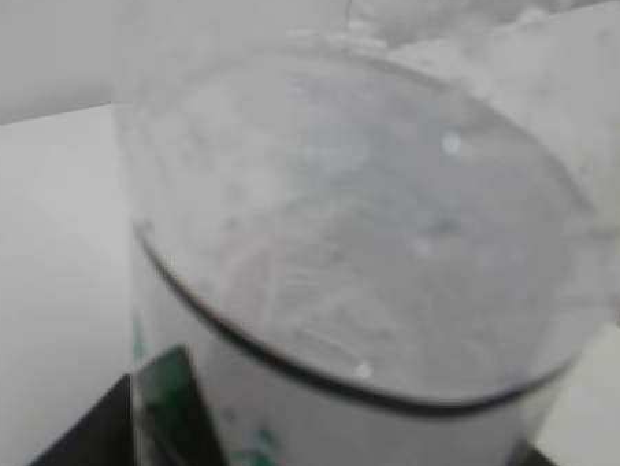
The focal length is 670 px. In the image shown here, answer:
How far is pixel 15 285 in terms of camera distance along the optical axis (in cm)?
24.5

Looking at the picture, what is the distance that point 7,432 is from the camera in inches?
7.74

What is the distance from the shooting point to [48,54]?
38.2 centimetres

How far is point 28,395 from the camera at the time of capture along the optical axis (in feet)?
0.681

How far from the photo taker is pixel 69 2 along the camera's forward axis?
14.84 inches

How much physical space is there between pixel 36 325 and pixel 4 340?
1.1 cm

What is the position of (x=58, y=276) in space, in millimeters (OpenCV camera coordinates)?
(-95, 16, 253)

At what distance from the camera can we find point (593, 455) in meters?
0.239

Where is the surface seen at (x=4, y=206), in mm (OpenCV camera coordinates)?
(-129, -11, 283)

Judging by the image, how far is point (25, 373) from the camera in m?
0.214

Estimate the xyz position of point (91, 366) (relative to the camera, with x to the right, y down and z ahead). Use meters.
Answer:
(-0.073, 0.044, 0.222)

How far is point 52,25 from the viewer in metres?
0.378

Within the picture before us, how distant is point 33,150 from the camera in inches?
12.78

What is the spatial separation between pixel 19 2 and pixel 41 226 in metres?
0.157
